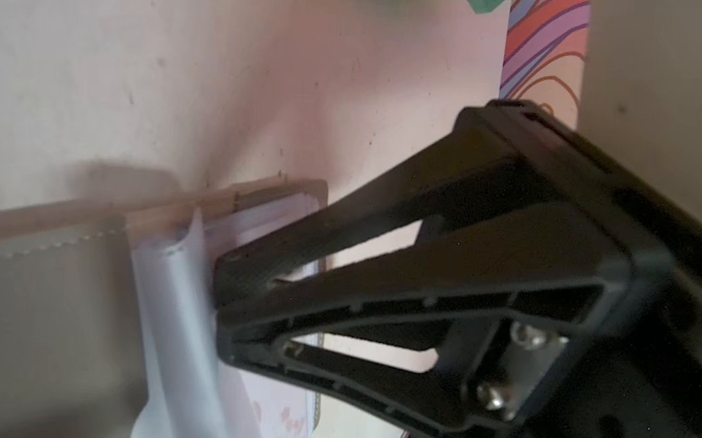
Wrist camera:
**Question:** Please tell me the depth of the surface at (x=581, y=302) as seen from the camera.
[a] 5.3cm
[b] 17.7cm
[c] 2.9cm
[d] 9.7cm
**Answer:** [d]

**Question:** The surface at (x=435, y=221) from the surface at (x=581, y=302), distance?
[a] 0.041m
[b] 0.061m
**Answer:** [a]

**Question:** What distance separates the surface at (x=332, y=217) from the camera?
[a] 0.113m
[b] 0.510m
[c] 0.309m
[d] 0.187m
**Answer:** [a]

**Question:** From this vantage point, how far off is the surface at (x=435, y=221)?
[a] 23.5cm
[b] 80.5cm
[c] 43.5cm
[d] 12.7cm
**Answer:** [d]

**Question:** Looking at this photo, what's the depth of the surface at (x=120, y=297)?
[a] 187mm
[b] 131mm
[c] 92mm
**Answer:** [c]

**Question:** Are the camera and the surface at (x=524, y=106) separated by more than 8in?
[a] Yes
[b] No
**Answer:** [b]

